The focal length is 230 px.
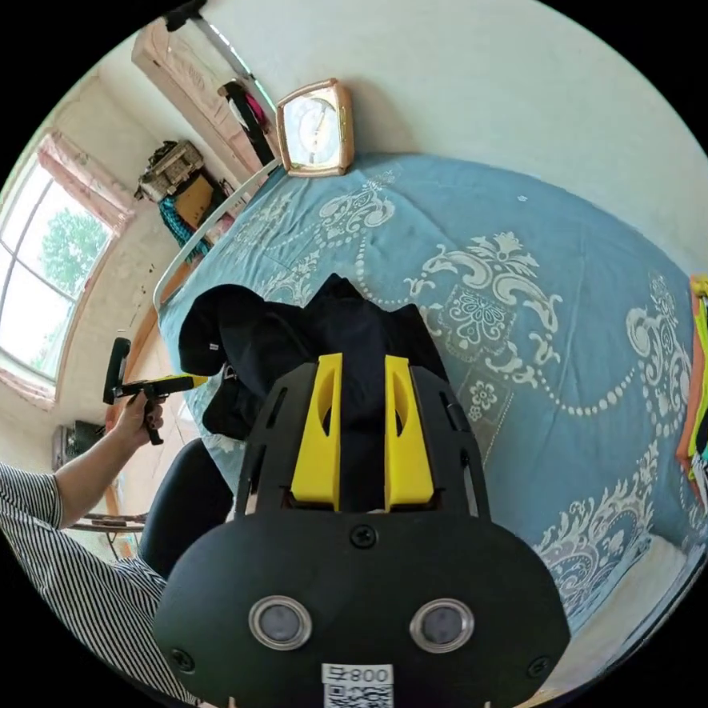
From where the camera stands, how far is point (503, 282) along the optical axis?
24.5cm

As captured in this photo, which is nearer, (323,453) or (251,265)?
(323,453)

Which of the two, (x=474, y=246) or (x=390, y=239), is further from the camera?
(x=390, y=239)

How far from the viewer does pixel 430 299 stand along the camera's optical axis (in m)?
0.276

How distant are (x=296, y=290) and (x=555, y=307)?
0.391 metres

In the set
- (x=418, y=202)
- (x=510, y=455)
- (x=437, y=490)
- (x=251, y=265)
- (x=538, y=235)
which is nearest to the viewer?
(x=437, y=490)

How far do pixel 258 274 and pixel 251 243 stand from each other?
14.7 cm

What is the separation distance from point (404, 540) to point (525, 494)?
0.217 metres

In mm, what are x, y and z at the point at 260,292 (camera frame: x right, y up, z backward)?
(-185, 122, -419)

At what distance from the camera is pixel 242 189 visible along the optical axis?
593mm

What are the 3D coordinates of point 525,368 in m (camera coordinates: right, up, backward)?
(0.186, -0.014, -0.202)

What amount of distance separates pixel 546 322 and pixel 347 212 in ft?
1.328

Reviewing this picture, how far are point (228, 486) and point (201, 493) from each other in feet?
0.167

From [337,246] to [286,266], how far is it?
0.110 m

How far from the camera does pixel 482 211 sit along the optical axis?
0.962 ft

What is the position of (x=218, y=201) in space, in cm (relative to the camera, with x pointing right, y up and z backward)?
(-99.0, 110.7, -125.7)

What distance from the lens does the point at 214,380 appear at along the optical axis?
365 millimetres

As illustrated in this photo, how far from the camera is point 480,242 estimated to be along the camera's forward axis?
27.7 centimetres

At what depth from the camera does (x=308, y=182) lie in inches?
21.50

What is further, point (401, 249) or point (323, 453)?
point (401, 249)

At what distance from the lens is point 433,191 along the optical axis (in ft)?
1.144

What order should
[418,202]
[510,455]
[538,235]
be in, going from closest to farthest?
[510,455] → [538,235] → [418,202]

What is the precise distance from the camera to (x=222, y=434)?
28.8cm
